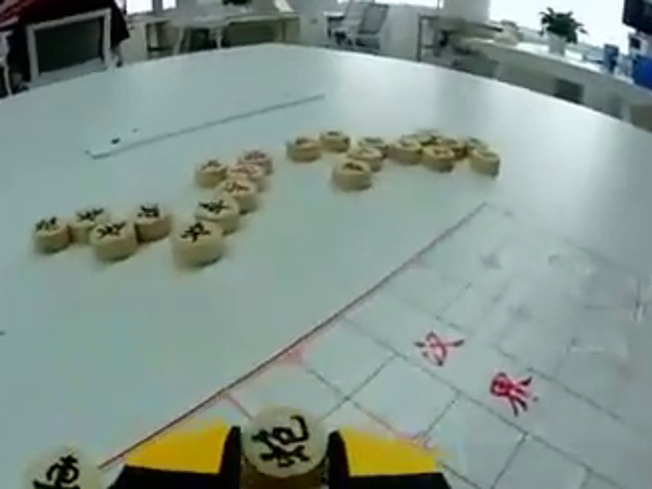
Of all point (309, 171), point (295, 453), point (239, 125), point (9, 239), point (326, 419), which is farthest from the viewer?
point (239, 125)

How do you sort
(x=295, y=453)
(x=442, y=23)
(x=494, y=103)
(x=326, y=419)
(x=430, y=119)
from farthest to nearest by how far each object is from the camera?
1. (x=442, y=23)
2. (x=494, y=103)
3. (x=430, y=119)
4. (x=326, y=419)
5. (x=295, y=453)

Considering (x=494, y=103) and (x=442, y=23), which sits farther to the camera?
(x=442, y=23)

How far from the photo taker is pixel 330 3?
203.23 inches

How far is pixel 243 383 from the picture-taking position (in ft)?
0.485

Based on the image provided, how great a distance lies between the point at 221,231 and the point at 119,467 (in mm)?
134

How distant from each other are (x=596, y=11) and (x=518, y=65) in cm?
271.1

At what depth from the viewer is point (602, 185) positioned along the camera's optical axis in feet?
1.097

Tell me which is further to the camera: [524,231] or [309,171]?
[309,171]

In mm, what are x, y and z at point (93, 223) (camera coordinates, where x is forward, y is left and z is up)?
(221, 136, 12)

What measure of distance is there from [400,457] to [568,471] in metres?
0.078

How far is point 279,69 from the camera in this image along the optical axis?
2.327 ft

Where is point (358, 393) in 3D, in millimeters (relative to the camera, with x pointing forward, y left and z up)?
(147, -13, -54)

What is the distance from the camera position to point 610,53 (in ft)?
5.394

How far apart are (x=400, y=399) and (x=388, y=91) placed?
51.2cm

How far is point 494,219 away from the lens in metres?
0.263

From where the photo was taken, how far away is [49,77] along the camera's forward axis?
5.605ft

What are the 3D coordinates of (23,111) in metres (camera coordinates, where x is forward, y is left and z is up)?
(0.525, 0.479, 0.216)

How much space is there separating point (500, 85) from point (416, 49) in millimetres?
4358

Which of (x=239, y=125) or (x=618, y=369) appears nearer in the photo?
(x=618, y=369)

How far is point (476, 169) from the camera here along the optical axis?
1.103 feet

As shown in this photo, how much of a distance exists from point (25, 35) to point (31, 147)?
179.3cm

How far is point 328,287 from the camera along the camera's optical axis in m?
0.199
